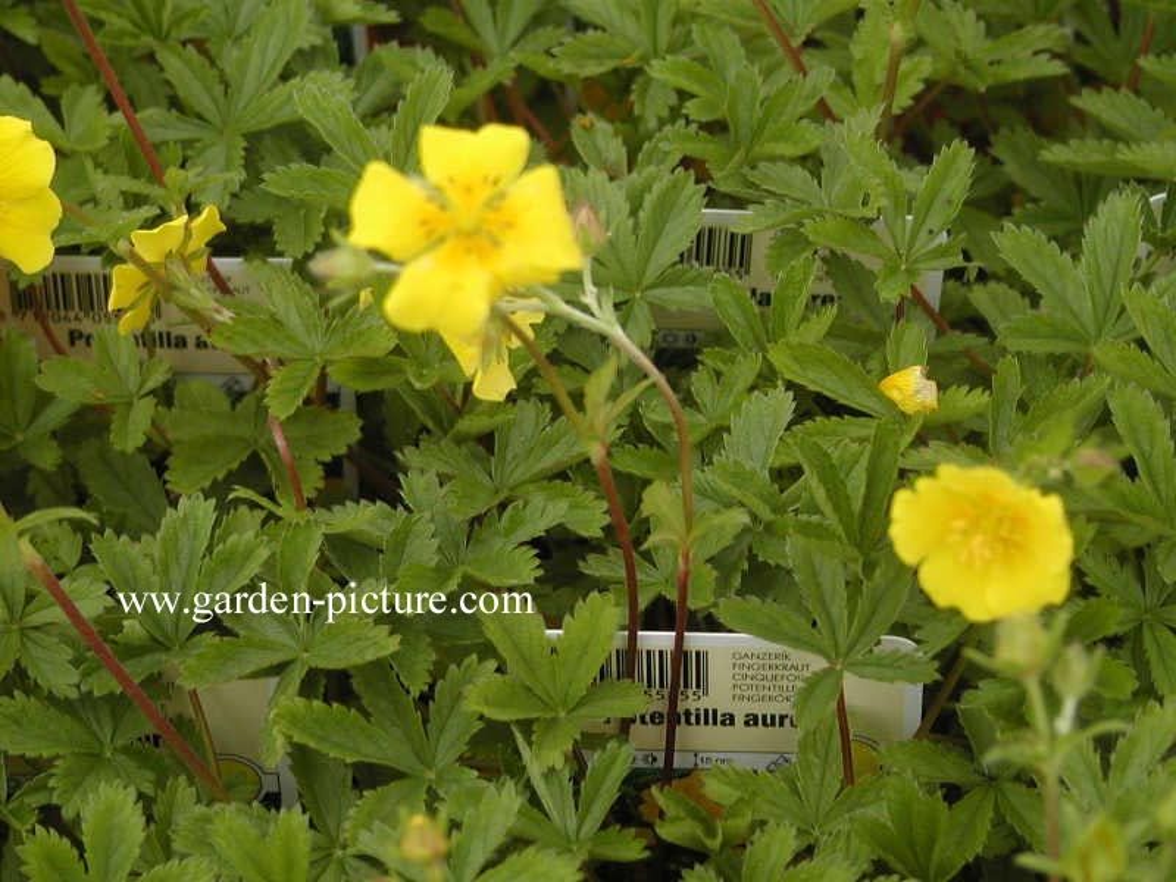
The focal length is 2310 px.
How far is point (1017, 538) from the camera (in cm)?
31.6
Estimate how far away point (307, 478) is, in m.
0.410
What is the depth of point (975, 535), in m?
0.318
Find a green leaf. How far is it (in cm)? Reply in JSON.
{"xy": [1109, 259], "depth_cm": 40.0}
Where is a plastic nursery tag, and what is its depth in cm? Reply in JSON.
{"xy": [747, 698], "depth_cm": 38.6}
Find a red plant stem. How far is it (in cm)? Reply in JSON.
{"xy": [603, 485], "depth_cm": 35.4}
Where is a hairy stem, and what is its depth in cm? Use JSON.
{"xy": [684, 472], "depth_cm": 34.5}
